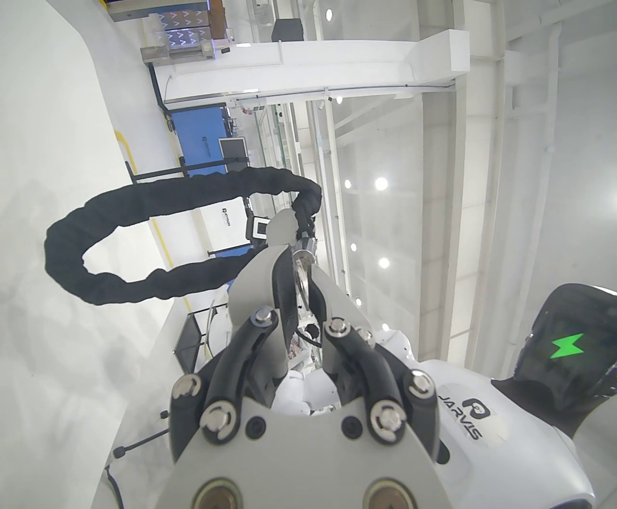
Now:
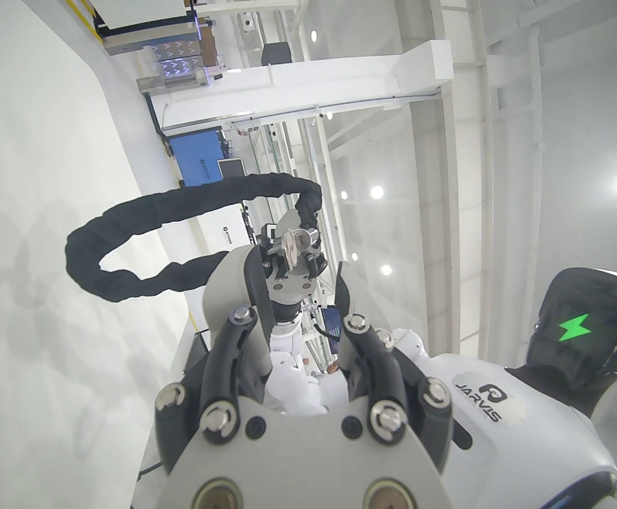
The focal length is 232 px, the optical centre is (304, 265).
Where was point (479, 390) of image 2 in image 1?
[462, 404]
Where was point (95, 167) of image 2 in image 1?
[77, 144]
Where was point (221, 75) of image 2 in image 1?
[228, 49]
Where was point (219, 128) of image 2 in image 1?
[223, 105]
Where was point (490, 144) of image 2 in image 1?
[500, 143]
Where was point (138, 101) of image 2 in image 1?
[140, 72]
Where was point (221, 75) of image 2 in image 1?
[229, 49]
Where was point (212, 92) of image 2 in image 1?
[218, 66]
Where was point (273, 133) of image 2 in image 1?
[279, 113]
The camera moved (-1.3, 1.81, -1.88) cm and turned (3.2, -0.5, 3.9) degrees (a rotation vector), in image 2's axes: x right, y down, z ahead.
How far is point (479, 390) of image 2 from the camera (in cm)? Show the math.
In image 1: (462, 404)
Lens distortion: too large to triangulate
Depth by eye ≈ 32.8 cm
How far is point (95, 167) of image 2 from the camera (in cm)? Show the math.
In image 1: (77, 144)
Lens distortion: too large to triangulate
Depth by eye ≈ 36.3 cm
